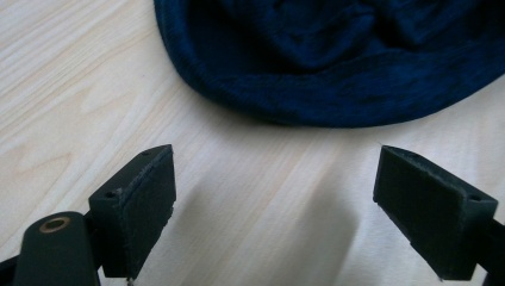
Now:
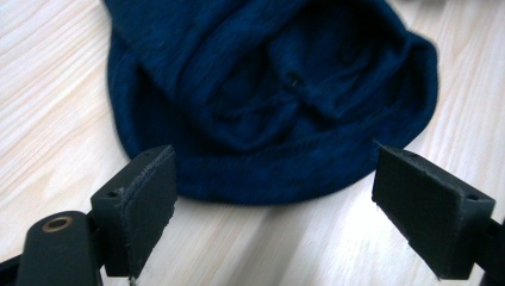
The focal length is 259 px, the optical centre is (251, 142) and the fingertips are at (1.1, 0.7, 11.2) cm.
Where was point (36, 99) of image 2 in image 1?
[78, 16]
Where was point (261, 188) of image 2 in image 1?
[330, 106]
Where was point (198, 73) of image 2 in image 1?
out of view
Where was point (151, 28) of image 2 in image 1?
out of view
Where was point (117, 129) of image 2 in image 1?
[165, 48]
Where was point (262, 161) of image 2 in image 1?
[330, 78]
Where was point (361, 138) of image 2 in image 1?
[445, 65]
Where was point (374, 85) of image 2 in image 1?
[460, 9]
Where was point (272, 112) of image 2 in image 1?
[344, 26]
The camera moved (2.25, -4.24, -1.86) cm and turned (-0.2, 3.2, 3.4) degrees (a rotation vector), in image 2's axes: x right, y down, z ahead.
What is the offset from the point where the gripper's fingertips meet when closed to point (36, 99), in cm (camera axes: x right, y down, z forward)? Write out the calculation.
Match in image 1: (78, 16)
Lens distortion: small
Corrected for the turn = (78, 16) rotated by (0.2, -3.2, -3.4) degrees = (48, 21)
Parallax in y = 21 − 99 = -78 px
Pixels from centre = 21 − 142 = -121 px
Depth = (focal length × move down − pixels from centre × move ahead) ÷ parallax = (259 × (-4.24) − (-121) × (-1.86)) ÷ (-78) = (-1098.16 − 225.06) ÷ (-78) = -1323.22 ÷ (-78) = 17.0 cm
Right of the camera ≈ -14.3 cm
Down from the camera ≈ -2.8 cm
From the fingertips = (right, down, depth) − fingertips = (-14.3, -2.8, 17.0) − (1.1, 0.7, 11.2) = (-15.4, -3.5, 5.8) cm
Would the fingertips close on that exact spot? no
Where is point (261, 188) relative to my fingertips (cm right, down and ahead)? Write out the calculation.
Match in image 1: (330, 106)
Lens distortion: small
Corrected for the turn = (330, 106) rotated by (0.2, -3.2, -3.4) degrees = (312, 101)
Parallax in y = 101 − 188 = -87 px
Pixels from centre = 101 − 142 = -41 px
Depth = (focal length × move down − pixels from centre × move ahead) ÷ parallax = (259 × (-4.24) − (-41) × (-1.86)) ÷ (-87) = (-1098.16 − 76.26) ÷ (-87) = -1174.42 ÷ (-87) = 13.5 cm
Right of the camera = (x − centre x) × depth ÷ focal length = (261 − 251) × 13.5 ÷ 259 = 0.5 cm
Down from the camera = (y − centre y) × depth ÷ focal length = (188 − 142) × 13.5 ÷ 259 = 2.4 cm
From the fingertips = (right, down, depth) − fingertips = (0.5, 2.4, 13.5) − (1.1, 0.7, 11.2) = (-0.6, 1.7, 2.3) cm
Would the fingertips close on that exact spot? no
